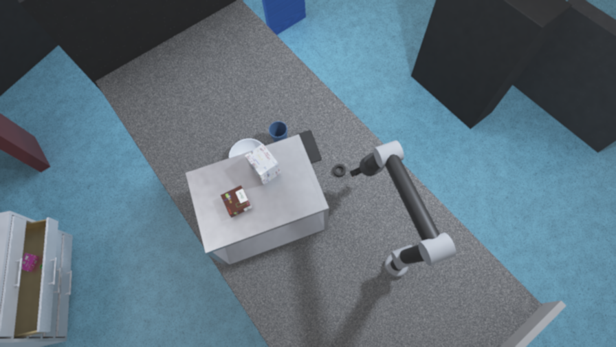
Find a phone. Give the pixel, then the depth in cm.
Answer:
[310, 146], 157.8 cm

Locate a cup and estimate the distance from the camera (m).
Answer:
(278, 131), 1.572 m

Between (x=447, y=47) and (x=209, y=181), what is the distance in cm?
182.8

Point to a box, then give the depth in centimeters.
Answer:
(262, 164), 118.1 centimeters

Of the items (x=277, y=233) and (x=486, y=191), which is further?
(x=486, y=191)

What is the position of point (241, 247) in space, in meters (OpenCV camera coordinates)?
(-0.253, 0.282, 1.408)

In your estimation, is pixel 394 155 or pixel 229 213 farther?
pixel 229 213

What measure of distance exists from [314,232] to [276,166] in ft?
1.190

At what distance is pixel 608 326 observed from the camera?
6.878ft

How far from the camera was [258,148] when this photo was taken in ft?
3.951

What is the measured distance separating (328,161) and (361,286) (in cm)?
51.6

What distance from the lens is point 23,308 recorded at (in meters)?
1.956

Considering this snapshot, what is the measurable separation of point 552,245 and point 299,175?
1.911 m

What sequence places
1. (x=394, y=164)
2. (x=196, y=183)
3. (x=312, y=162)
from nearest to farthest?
1. (x=394, y=164)
2. (x=196, y=183)
3. (x=312, y=162)

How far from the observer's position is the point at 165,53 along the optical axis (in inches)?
71.99

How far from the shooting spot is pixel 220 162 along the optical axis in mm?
1279

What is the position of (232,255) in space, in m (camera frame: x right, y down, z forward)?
(-0.287, 0.311, 1.397)

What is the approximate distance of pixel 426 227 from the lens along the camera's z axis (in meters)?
0.922

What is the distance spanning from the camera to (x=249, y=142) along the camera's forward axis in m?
1.572

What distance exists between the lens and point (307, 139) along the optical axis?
159.2cm
